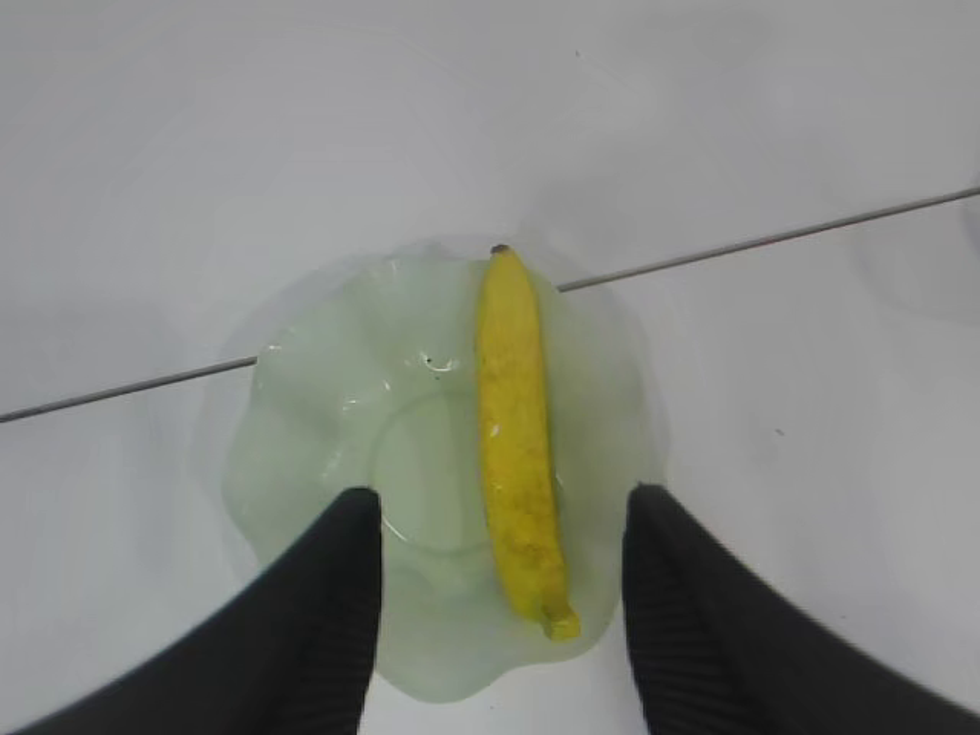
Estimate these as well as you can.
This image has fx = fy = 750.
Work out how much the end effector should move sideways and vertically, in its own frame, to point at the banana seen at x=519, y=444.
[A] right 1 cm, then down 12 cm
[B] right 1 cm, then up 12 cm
A
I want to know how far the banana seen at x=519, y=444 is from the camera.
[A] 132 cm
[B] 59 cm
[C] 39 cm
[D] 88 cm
C
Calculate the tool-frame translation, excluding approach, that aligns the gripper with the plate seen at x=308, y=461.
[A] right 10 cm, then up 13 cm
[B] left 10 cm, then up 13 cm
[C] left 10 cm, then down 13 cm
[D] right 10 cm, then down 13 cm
C
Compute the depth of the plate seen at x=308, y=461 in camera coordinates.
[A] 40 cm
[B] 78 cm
A
